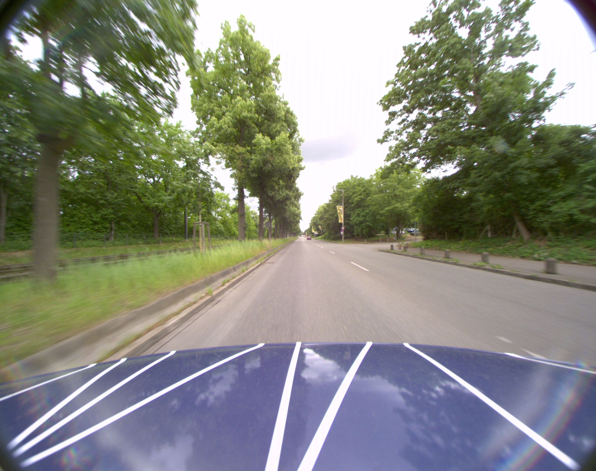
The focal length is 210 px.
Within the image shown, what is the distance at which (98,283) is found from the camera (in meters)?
4.34

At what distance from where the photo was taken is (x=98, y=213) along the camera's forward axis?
764 inches

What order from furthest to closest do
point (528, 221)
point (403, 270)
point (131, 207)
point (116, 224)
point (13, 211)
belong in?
point (131, 207) → point (116, 224) → point (13, 211) → point (528, 221) → point (403, 270)

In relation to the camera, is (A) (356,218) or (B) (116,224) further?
(A) (356,218)

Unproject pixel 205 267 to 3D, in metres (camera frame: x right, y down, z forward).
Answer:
(-3.57, 1.15, 8.01)

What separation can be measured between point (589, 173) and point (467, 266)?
725 centimetres

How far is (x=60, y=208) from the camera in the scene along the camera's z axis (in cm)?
1720

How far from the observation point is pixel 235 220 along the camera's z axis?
6802 cm

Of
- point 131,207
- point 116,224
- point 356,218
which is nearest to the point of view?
point 116,224

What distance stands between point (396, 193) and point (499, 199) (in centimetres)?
2139

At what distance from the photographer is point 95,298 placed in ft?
12.1

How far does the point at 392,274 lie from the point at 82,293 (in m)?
9.65

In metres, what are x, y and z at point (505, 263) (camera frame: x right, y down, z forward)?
(10.37, 1.31, 10.52)

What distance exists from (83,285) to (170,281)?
1560mm

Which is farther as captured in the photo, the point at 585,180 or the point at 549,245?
the point at 549,245

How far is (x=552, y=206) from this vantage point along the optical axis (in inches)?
442

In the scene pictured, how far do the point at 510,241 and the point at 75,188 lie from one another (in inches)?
1414

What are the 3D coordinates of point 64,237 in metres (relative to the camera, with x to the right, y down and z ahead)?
(-18.87, 0.00, 16.81)

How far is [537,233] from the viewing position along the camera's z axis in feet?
41.1

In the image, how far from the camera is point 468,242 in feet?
54.5

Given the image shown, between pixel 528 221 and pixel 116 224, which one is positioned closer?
pixel 528 221

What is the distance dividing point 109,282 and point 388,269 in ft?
33.3

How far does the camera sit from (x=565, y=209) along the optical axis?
34.1 ft
